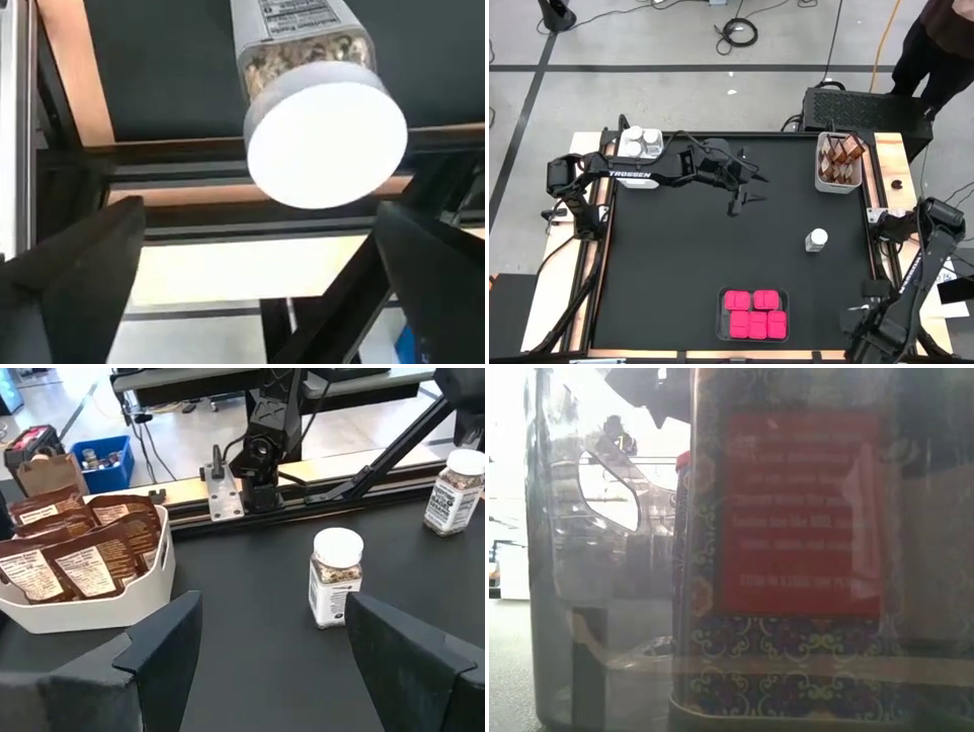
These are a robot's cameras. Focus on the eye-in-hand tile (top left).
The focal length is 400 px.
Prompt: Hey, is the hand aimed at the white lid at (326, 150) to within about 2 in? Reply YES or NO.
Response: YES

